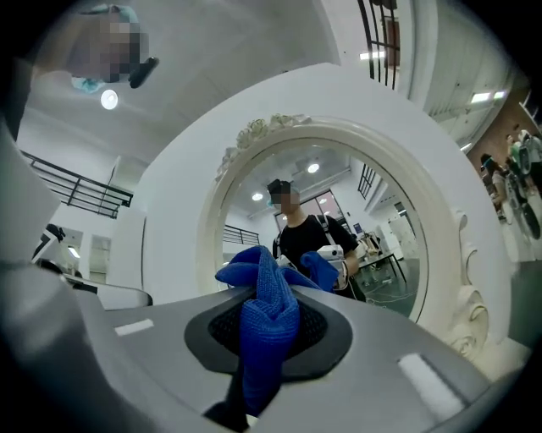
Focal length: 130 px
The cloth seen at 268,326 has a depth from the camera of 0.060 m.
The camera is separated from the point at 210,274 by 0.302 m.
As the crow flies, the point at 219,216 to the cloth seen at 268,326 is 0.343 m.
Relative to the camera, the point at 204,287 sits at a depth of 0.285 m.
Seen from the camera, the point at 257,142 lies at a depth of 0.316 m.
